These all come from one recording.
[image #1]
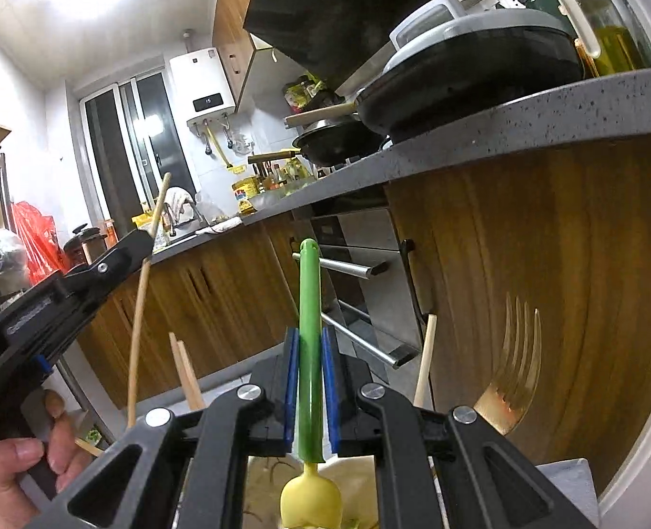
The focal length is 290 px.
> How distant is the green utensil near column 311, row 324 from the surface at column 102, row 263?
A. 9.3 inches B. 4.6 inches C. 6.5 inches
B
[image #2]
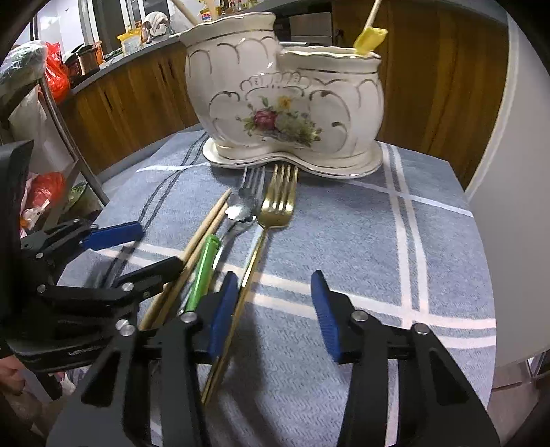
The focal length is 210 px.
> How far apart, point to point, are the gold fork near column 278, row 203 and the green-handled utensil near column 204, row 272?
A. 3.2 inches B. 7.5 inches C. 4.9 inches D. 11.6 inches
A
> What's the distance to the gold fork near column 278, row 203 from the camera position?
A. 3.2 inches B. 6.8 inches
B
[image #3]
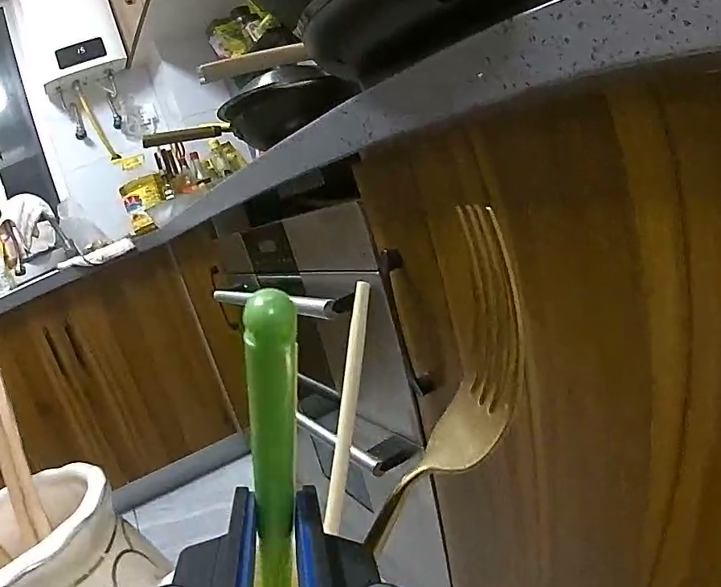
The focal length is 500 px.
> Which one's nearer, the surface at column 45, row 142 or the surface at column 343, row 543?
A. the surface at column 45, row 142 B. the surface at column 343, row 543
B
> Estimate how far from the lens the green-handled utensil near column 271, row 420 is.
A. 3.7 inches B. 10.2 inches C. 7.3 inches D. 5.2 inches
A
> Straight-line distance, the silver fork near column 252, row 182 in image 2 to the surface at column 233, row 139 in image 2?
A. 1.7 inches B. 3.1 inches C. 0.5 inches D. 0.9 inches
A
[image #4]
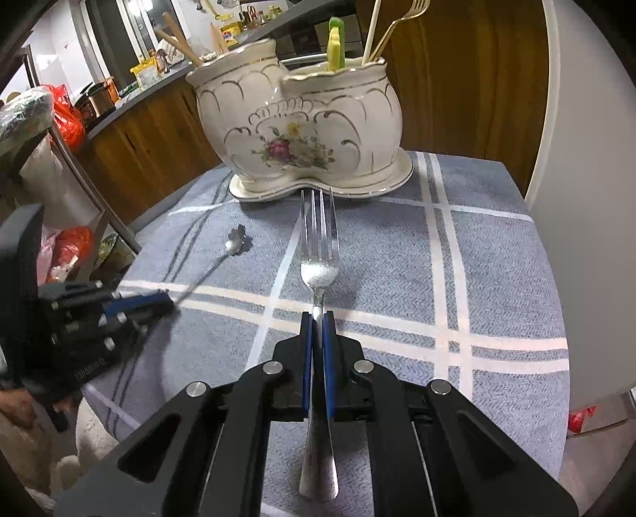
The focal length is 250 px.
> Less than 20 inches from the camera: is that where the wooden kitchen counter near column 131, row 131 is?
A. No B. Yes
A
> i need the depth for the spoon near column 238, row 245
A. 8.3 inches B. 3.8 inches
A
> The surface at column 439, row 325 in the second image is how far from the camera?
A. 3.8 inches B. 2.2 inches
A
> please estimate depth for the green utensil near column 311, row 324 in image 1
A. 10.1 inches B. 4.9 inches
B
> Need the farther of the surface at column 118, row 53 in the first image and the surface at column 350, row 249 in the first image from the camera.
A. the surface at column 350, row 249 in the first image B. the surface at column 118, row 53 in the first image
B
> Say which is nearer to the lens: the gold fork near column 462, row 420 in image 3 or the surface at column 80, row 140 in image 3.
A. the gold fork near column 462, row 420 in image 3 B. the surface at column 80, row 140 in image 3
A
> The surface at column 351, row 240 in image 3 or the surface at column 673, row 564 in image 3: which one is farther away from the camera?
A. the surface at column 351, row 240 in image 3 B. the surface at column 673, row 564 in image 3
A
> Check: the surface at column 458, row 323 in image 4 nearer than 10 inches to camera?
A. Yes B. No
A
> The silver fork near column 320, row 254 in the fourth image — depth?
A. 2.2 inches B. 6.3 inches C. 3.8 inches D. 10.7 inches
B
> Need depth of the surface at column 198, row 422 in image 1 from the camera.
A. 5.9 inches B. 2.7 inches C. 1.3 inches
B
